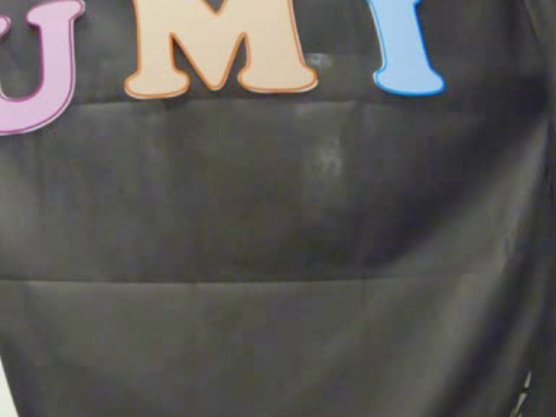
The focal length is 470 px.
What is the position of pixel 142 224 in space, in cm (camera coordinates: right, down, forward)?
(-22.9, 3.0, 78.0)

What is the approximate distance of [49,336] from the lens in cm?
73.2

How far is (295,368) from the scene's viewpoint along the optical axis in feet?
2.62

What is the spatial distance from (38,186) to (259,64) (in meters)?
0.46

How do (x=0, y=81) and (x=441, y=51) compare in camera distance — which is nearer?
(x=0, y=81)

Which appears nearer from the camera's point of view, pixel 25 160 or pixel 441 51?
pixel 25 160

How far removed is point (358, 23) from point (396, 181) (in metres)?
0.34

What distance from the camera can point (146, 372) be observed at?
0.76 metres

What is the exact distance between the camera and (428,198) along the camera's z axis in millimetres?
851

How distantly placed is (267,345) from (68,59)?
2.247ft

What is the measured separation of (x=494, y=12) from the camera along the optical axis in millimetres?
899

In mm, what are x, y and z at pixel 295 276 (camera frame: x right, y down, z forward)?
(32, 133, 816)

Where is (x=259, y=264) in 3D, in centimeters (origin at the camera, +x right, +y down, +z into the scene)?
(-3.1, 11.0, 80.7)

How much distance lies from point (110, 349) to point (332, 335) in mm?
396

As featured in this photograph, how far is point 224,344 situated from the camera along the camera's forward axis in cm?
78.3

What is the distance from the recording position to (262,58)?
790 millimetres

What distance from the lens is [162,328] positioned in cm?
76.9

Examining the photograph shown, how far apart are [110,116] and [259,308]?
461 millimetres

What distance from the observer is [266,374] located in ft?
2.59

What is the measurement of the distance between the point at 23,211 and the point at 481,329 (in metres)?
0.89
